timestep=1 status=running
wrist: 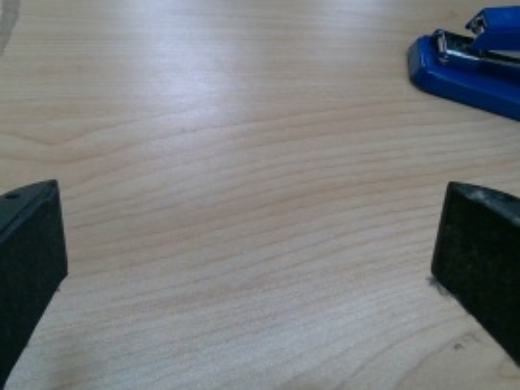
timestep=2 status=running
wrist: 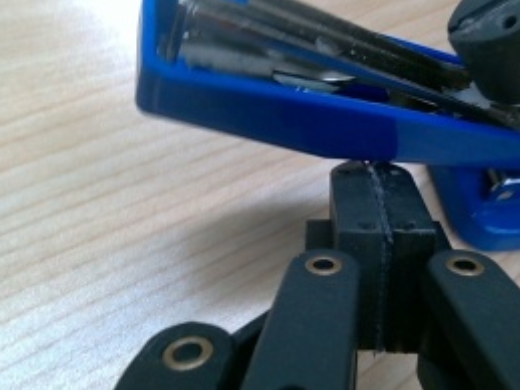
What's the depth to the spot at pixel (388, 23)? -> ~17.2 cm.
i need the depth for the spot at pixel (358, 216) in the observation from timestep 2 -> ~6.4 cm.
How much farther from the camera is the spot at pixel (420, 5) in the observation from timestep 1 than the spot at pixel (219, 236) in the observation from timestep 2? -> 20.5 cm.
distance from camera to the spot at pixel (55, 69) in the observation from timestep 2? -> ~14.8 cm.
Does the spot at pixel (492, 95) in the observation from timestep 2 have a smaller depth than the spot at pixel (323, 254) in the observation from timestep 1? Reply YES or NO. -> YES.
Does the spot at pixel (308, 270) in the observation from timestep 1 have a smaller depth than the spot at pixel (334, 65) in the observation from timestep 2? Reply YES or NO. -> NO.
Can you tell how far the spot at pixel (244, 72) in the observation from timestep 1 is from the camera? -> ~21.4 cm.
